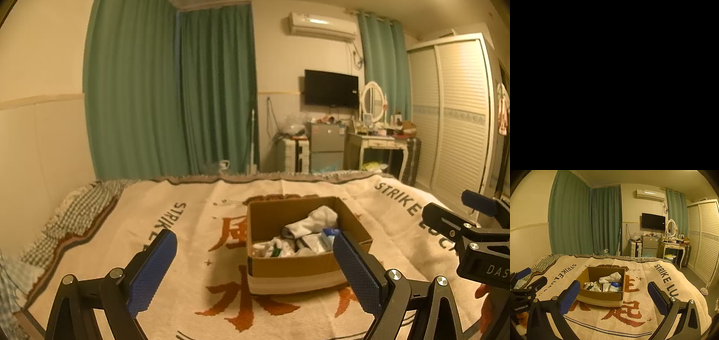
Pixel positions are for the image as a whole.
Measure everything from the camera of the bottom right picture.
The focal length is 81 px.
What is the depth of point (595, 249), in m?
2.50
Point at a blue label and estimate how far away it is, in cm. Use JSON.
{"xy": [616, 285], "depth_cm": 35.1}
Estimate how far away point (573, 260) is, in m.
0.74
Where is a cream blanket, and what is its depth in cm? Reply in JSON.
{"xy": [640, 307], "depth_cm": 29.8}
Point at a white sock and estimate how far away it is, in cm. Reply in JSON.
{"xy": [611, 278], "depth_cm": 40.5}
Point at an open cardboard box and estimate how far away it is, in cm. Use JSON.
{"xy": [601, 297], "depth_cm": 27.8}
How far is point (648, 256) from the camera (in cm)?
168.9
